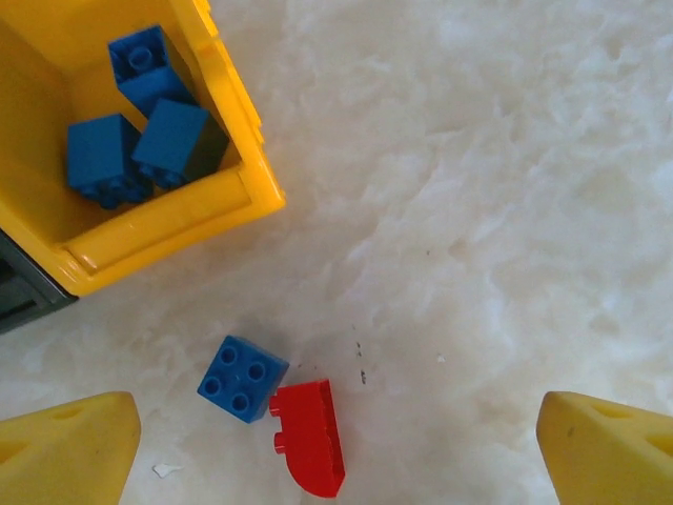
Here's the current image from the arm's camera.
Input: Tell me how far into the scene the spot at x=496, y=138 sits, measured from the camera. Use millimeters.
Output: 232 mm
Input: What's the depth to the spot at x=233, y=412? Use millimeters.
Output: 196 mm
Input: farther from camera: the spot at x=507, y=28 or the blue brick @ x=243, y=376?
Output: The spot at x=507, y=28
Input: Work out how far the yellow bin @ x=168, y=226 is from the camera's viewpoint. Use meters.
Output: 0.204 m
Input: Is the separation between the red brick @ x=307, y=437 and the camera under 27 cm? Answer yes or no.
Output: Yes
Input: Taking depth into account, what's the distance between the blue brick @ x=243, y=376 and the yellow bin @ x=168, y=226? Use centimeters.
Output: 8.2 cm
